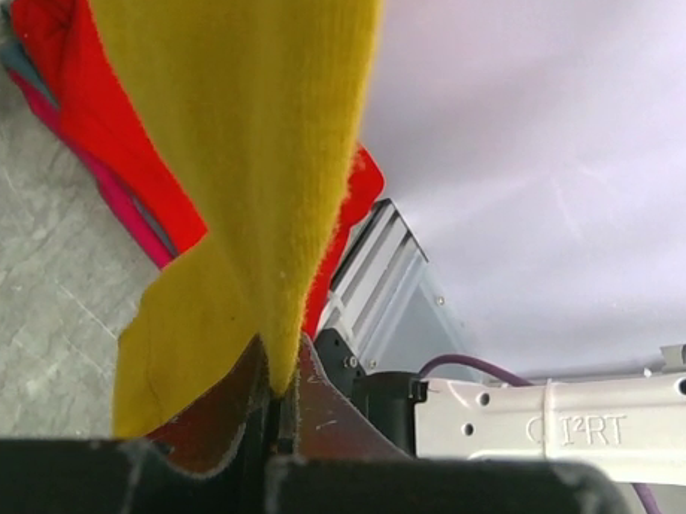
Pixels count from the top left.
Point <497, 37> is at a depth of 50.4 centimetres.
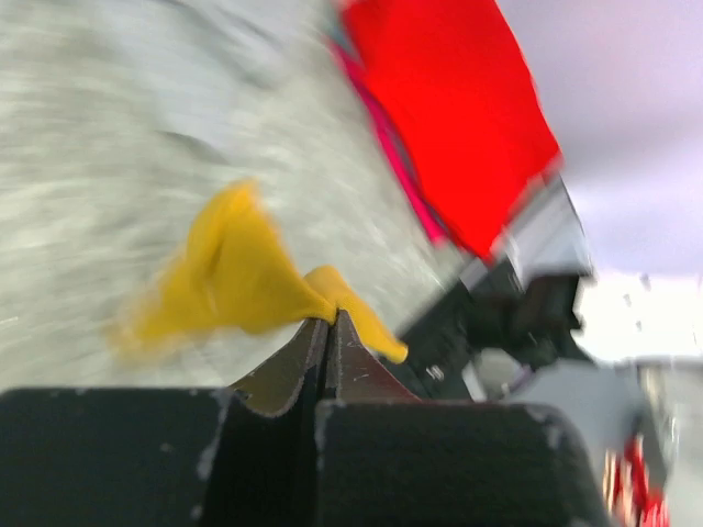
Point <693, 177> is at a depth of 52.2 centimetres.
